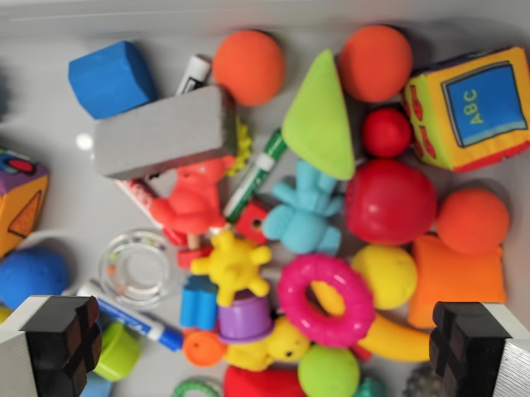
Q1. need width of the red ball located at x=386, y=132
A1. About 1.6in.

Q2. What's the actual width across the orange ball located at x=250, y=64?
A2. About 2.3in.

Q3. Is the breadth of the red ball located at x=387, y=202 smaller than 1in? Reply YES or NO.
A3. NO.

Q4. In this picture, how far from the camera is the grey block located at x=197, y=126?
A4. About 12.9in.

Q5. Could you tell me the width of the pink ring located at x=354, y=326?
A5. About 3.6in.

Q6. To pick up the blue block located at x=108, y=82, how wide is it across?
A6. About 2.6in.

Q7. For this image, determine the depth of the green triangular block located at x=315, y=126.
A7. About 12.4in.

